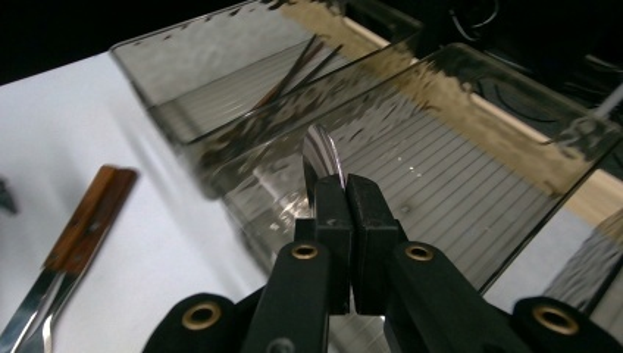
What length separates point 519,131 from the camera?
290 millimetres

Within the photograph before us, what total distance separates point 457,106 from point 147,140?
0.319 metres

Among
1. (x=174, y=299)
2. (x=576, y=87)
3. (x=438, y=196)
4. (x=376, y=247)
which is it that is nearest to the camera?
(x=376, y=247)

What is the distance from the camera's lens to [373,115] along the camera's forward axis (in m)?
0.288

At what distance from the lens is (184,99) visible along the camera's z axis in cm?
35.9

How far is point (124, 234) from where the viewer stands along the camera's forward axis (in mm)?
262

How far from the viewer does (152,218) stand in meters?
0.271

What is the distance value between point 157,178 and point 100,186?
0.046 m

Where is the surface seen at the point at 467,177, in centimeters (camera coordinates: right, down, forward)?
(14.5, 0.1, 29.6)

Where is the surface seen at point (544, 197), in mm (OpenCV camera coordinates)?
(206, 19, 281)

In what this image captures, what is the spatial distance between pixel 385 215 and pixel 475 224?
223mm

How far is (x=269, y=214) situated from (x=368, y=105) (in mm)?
124

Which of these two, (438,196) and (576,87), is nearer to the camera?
(438,196)

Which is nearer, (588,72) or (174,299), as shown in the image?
(174,299)

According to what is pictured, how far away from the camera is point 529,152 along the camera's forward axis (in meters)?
0.289

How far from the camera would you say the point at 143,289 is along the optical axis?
0.236 m

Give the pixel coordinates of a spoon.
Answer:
[321,158]

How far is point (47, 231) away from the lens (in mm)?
263
